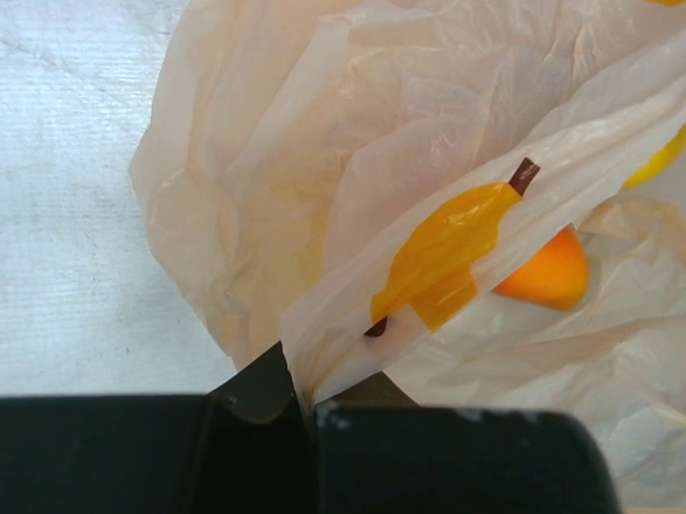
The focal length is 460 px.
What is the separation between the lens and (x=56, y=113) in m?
0.224

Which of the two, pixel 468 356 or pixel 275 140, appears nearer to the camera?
pixel 275 140

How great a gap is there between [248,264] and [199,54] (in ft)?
0.369

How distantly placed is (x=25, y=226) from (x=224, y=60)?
0.435ft

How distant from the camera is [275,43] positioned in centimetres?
24.3

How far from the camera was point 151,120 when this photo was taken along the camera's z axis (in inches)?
9.25

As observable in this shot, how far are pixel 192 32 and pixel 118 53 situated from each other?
0.038 meters

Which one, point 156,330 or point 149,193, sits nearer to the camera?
point 149,193

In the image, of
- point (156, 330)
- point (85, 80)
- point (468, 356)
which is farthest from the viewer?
point (468, 356)

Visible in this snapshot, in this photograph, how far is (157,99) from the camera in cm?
23.4

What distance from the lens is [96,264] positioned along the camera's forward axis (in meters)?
0.243

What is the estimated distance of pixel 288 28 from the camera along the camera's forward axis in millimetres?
243

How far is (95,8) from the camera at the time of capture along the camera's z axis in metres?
0.221

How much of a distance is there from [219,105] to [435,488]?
0.784 ft

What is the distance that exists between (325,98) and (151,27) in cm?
9.3

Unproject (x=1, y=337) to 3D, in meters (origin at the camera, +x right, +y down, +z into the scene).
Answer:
(-0.179, 0.042, 0.237)

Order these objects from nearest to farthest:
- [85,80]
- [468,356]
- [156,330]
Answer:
[85,80], [156,330], [468,356]

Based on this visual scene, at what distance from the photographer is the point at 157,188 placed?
0.791ft

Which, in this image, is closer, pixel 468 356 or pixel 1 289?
pixel 1 289

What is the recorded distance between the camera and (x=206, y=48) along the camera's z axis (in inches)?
9.44

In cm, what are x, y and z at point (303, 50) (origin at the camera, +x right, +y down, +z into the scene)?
(-2.1, -11.0, 24.5)

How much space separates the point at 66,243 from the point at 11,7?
112 mm

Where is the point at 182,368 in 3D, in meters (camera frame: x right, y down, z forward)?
(-0.094, 0.066, 0.268)
